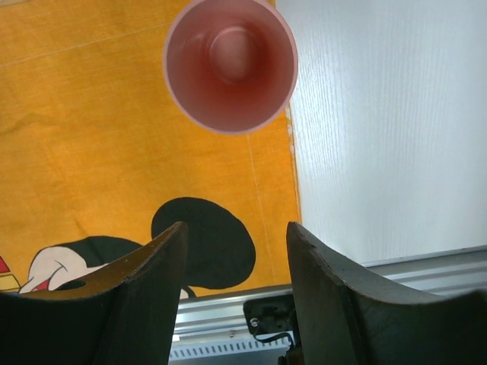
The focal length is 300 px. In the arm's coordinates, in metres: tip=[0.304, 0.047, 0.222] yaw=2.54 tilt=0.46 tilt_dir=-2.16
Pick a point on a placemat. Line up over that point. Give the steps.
Placemat: pixel (99, 137)
Going straight down, the gripper lands at: (239, 129)
Error right in the image ≈ -0.160 m
Error up in the image ≈ -0.009 m
Image right, in the arm's axes = (cos(yaw), sin(yaw)) = (cos(2.54), sin(2.54)) = (-0.824, 0.566)
Image up, in the arm's axes = (-sin(yaw), cos(yaw)) = (-0.566, -0.824)
Move = error right * image right + error up * image up = -0.160 * (-0.824, 0.566) + (-0.009) * (-0.566, -0.824) = (0.137, -0.083) m
Goal = tip + move = (0.304, 0.047) + (0.137, -0.083) = (0.441, -0.036) m
Distance to move = sqrt(0.137^2 + (-0.083)^2) = 0.160 m
Lined up before moving (within 0.02 m)? 0.160 >= 0.02, so no
